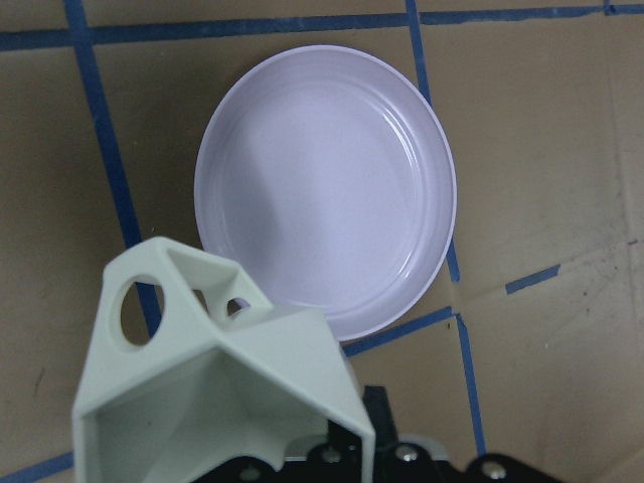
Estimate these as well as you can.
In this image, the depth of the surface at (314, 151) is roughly 329 millimeters.
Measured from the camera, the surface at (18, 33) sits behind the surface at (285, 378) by 109 millimeters.
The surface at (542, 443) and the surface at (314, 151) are 358 millimeters apart.
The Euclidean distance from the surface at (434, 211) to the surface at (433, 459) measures 268 millimeters.
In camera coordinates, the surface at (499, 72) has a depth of 403 millimeters.
